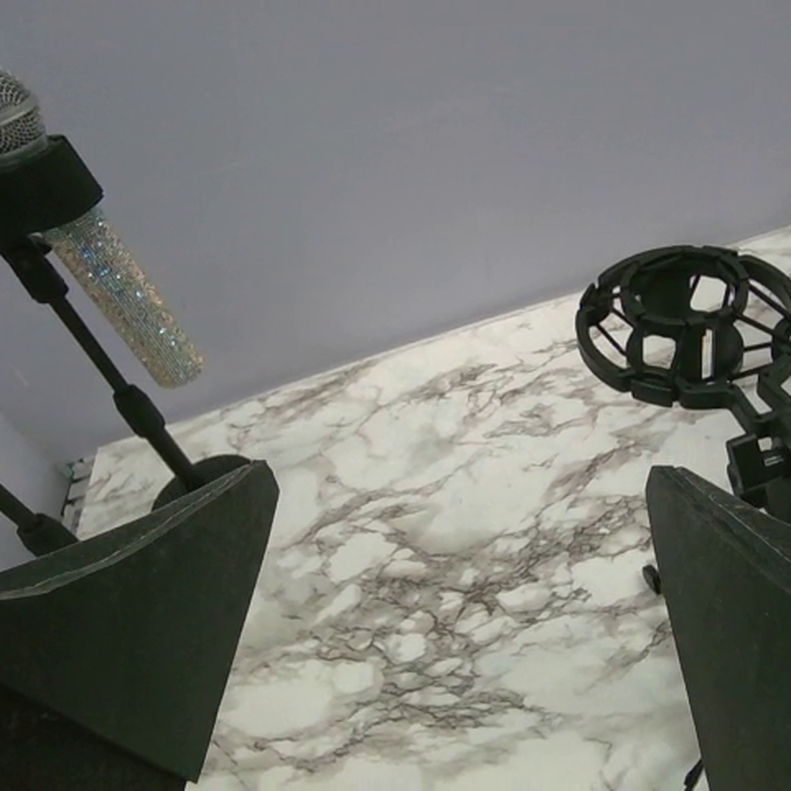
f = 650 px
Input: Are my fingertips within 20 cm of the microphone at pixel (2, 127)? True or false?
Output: False.
